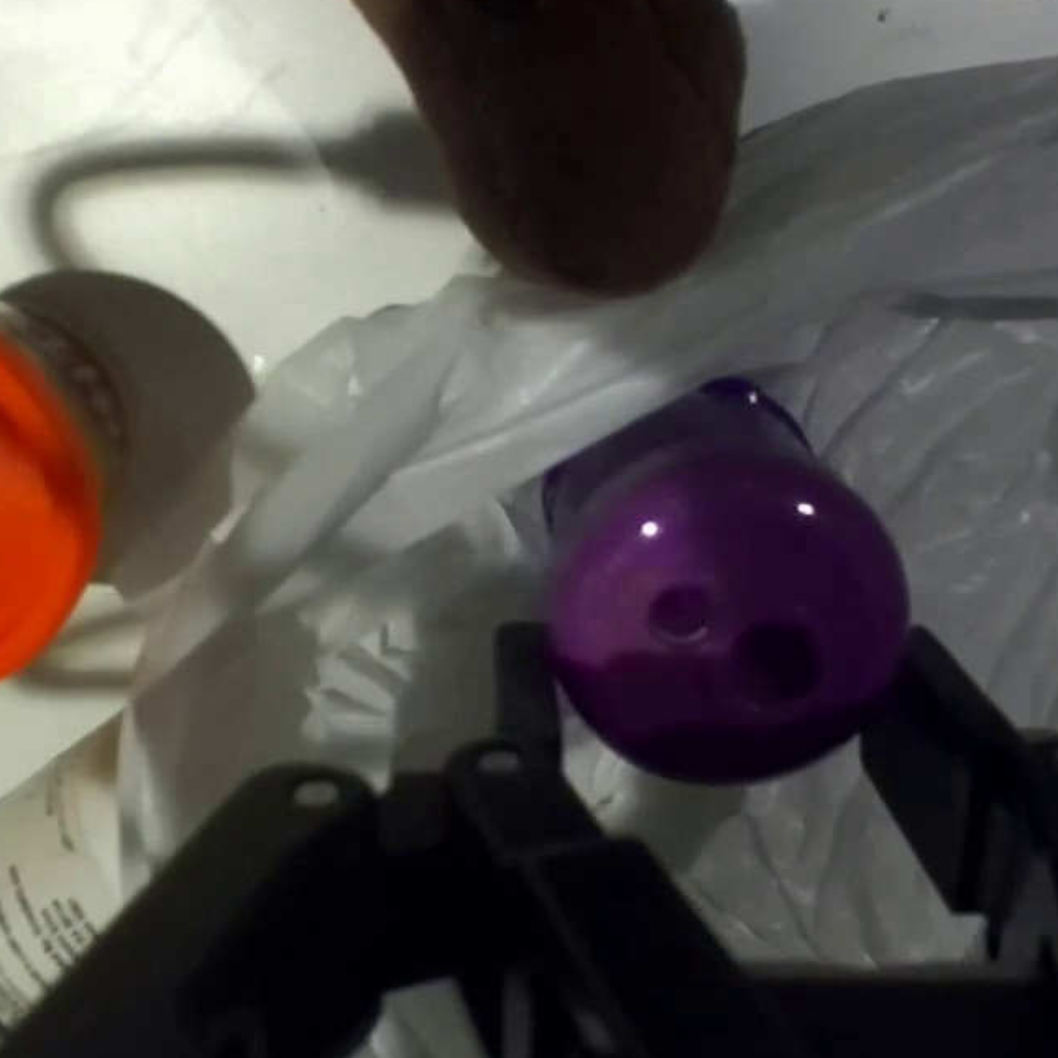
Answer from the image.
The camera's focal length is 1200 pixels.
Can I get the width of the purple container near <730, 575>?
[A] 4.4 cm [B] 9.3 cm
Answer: [A] 4.4 cm
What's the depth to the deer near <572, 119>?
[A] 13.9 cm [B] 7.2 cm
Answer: [A] 13.9 cm
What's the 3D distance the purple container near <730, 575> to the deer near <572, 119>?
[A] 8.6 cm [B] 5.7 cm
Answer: [B] 5.7 cm
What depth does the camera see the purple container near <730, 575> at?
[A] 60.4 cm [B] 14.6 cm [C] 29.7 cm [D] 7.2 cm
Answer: [B] 14.6 cm
